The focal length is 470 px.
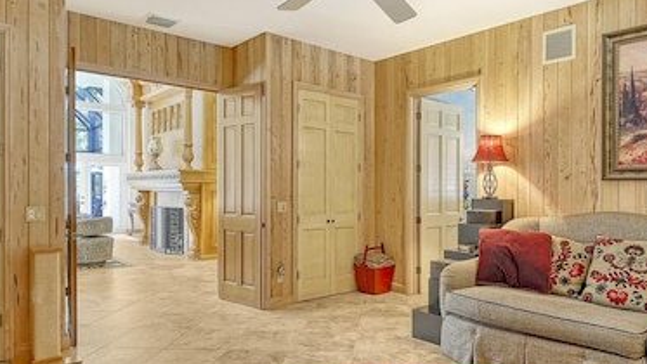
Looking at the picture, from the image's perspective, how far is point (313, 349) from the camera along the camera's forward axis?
3506 millimetres

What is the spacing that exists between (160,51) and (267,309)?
2765 millimetres

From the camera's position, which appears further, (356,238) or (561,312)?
(356,238)

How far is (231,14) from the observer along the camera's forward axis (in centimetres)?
428

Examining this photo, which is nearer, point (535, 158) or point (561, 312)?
point (561, 312)

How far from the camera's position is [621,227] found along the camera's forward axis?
319 cm

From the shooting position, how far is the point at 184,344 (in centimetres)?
372

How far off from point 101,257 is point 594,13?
24.4 feet

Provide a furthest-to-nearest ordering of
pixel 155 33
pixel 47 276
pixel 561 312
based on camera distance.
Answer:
pixel 155 33, pixel 47 276, pixel 561 312

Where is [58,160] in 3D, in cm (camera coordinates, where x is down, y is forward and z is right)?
(-15, 365, -192)

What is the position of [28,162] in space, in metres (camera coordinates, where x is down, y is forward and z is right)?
(-0.13, 3.55, -2.07)

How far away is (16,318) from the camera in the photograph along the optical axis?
3.43 meters

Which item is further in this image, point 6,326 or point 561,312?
point 6,326

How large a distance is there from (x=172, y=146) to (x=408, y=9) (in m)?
7.71

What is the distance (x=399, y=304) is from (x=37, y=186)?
3332 mm

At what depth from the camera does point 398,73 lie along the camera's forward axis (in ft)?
17.5

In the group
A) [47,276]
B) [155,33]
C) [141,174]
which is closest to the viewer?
[47,276]

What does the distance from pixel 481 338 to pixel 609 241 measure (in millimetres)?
1122

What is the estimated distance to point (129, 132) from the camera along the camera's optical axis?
12192mm

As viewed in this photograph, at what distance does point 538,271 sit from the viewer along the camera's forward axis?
10.4ft

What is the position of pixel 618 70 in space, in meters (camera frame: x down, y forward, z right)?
(-0.85, 3.39, 2.25)

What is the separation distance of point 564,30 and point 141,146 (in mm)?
9551

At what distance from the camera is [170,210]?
924 cm
